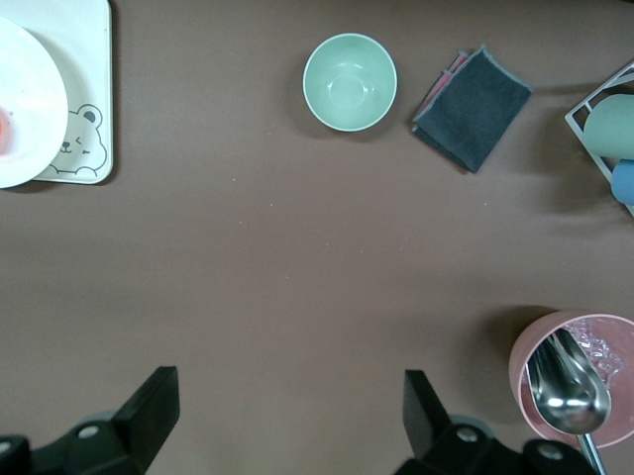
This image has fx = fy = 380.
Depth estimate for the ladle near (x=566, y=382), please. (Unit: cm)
54
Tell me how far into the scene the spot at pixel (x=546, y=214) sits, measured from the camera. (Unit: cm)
57
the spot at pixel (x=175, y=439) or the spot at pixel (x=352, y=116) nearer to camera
spot at pixel (x=352, y=116)
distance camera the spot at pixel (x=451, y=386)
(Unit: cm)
61
